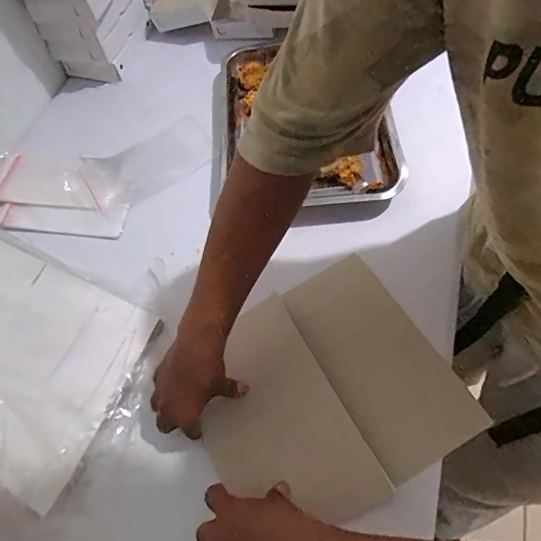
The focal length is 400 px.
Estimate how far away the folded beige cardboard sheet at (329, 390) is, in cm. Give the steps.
Edge pixels: (220, 482), (419, 331)
Actual span ≈ 29.4 cm
Span in pixels = √((419 - 220)² + (482 - 331)²) = 250 px
Depth = focal length × actual span / span in pixels = 400 × 29.4 / 250 = 47.0 cm
